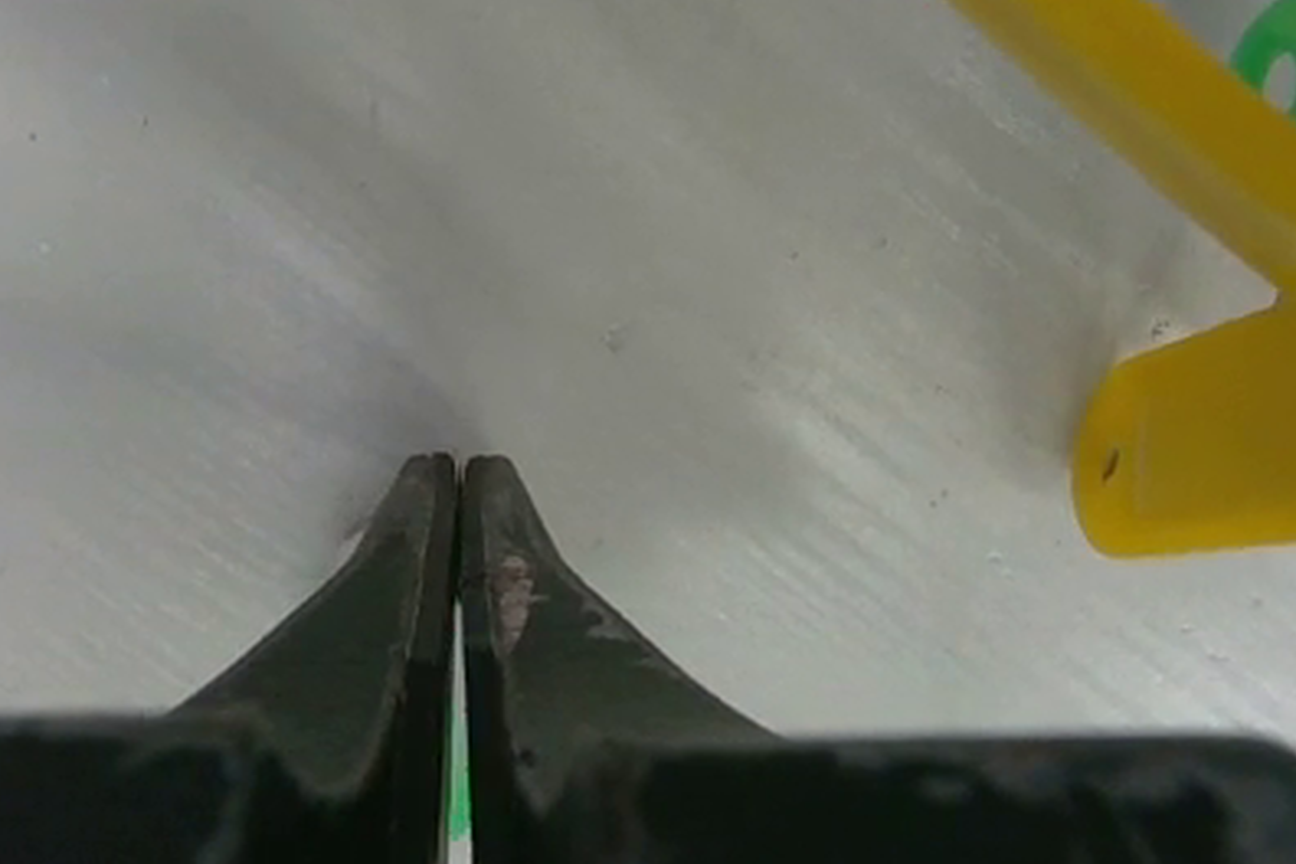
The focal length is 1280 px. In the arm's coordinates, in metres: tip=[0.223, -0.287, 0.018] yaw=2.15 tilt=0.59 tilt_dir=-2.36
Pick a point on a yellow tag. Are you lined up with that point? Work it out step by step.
Yellow tag: pixel (1219, 440)
Where the gripper would land: (462, 465)
Gap right in the picture ≈ 0.075 m
Gap up in the picture ≈ 0.016 m
Picture right, in the arm's axes = (cos(yaw), sin(yaw)) = (cos(2.15), sin(2.15)) = (-0.547, 0.837)
Picture up, in the arm's axes = (-sin(yaw), cos(yaw)) = (-0.837, -0.547)
Move = gap right × picture right + gap up × picture up = 0.075 × (-0.547, 0.837) + 0.016 × (-0.837, -0.547) = (-0.054, 0.054) m
Goal = tip + move = (0.223, -0.287) + (-0.054, 0.054) = (0.169, -0.233) m
Length of the move = √((-0.054)² + 0.054²) = 0.076 m
Lined up (within 0.02 m)? 0.076 ≥ 0.02, so no
